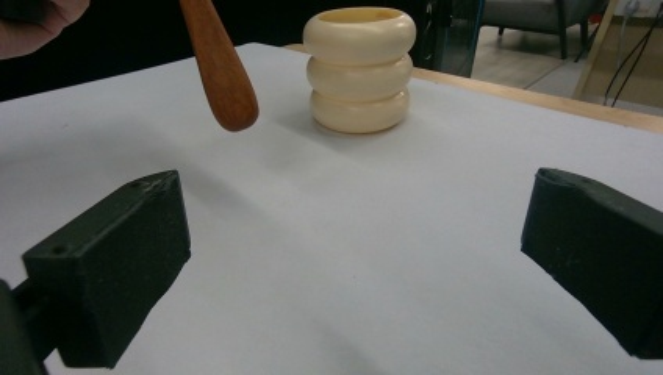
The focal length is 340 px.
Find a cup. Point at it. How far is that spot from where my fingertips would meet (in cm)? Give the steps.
Where the fingertips would meet: pixel (357, 206), depth ≈ 11.2 cm
Cup: pixel (357, 38), depth ≈ 27.7 cm
Ahead = object depth - fingertip depth = 27.7 - 11.2 = 16.5 cm
Right of the fingertips ≈ 1.3 cm
Down from the fingertips ≈ -12.8 cm
Straight-line distance = sqrt(ahead^2 + right^2 + down^2) = sqrt(16.5^2 + 1.3^2 + (-12.8)^2) = 20.9 cm
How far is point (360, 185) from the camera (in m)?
0.26
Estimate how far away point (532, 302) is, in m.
0.17
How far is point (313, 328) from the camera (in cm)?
16.6
